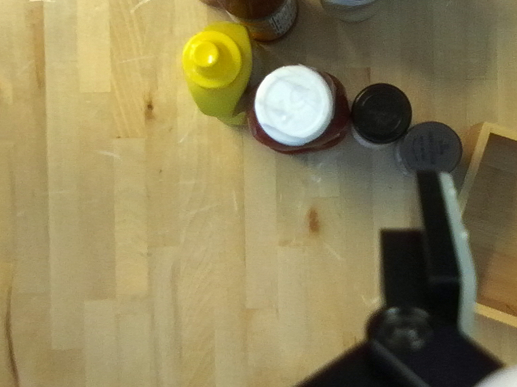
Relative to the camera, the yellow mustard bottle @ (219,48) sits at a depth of 19 inches.
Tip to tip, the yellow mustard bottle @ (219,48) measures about 3 inches.
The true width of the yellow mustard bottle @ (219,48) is 2 inches.
